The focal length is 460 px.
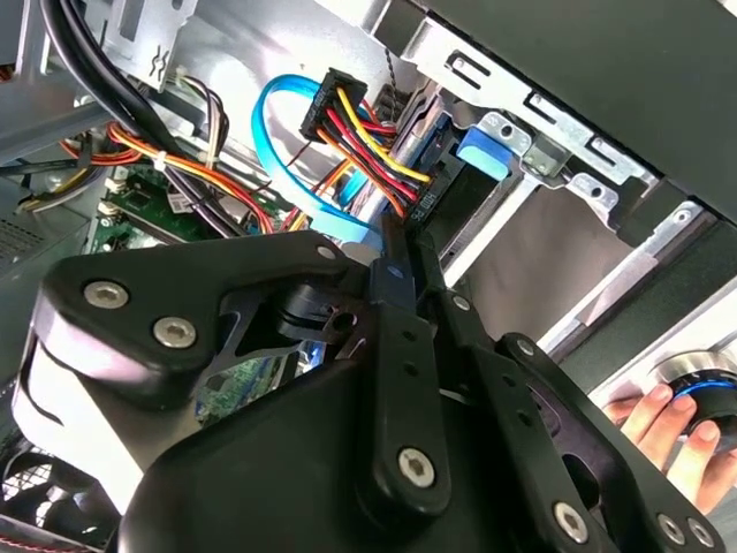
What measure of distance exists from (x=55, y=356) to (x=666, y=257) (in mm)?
159

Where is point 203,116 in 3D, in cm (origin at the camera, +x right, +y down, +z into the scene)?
(-10.8, -10.3, 29.8)

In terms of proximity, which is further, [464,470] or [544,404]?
[544,404]

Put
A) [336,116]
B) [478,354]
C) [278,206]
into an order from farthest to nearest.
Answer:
[278,206] → [336,116] → [478,354]

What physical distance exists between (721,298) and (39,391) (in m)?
0.412

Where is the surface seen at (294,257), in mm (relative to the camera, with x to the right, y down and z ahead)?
(-17, -4, 106)

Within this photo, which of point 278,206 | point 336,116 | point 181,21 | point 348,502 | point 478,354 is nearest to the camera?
point 348,502

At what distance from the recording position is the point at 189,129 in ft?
0.982

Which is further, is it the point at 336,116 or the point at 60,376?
the point at 336,116

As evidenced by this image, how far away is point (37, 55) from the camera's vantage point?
0.619 feet

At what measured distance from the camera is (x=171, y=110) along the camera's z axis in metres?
0.296

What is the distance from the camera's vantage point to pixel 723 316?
0.343 m

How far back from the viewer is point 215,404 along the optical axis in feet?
1.387

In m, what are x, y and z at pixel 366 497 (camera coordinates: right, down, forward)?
(0.000, 0.031, 0.063)

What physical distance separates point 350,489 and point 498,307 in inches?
8.33

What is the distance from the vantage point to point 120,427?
0.217ft

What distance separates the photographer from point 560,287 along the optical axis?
0.193 meters

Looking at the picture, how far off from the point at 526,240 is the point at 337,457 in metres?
0.224

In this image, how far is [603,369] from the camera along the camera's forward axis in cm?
16.1

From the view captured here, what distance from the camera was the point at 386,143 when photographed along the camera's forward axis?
0.670 feet

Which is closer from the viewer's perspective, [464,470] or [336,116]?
[464,470]

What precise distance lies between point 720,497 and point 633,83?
1.327ft

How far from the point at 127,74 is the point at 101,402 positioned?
0.232 metres
